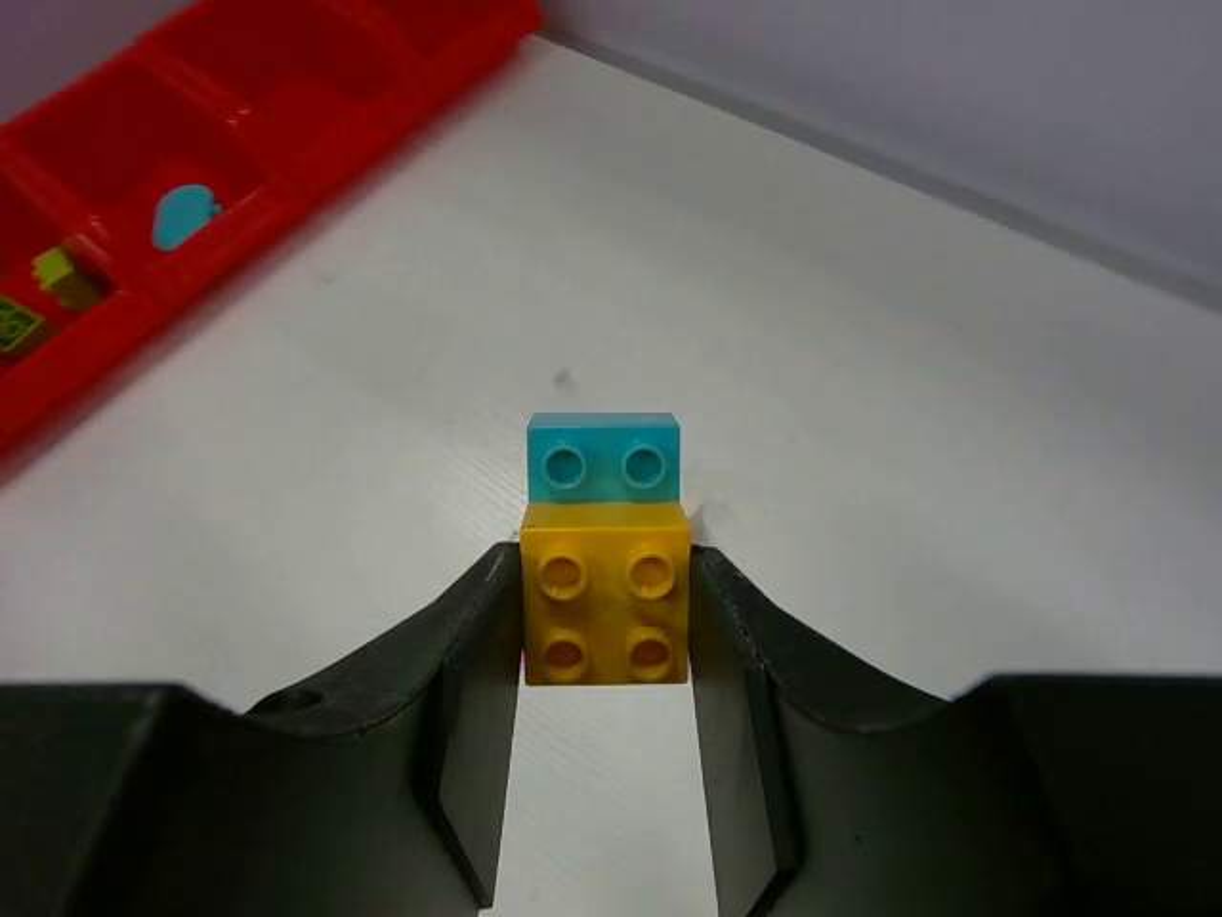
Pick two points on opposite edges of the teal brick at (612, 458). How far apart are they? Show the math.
Real span ≈ 3.0 cm
Edges: (527, 458), (678, 458)
Apparent span = 678 - 527 = 151 px
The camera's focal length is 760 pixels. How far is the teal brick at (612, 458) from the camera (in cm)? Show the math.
Depth = focal length × real span / apparent span = 760 × 3.0 / 151 = 15.1 cm
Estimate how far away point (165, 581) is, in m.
0.422
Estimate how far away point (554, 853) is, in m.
0.340
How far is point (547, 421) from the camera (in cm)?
15.5
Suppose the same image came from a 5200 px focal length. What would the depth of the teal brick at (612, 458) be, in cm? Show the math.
Depth = focal length × real span / apparent span = 5200 × 3.0 / 151 = 103.3 cm
